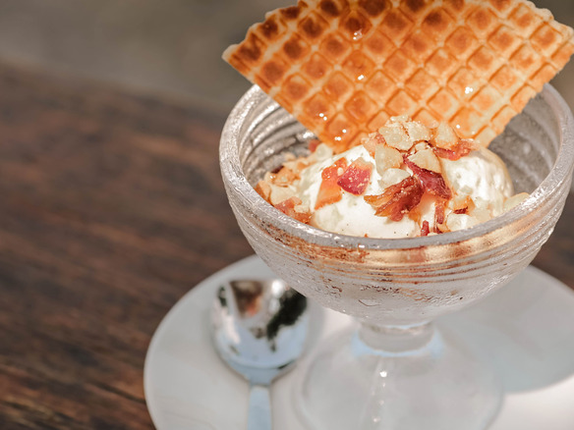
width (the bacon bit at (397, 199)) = 0.9 cm
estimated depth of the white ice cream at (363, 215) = 33.0 cm
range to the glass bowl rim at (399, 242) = 29.7 cm
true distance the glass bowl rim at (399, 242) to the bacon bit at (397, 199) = 2.9 cm
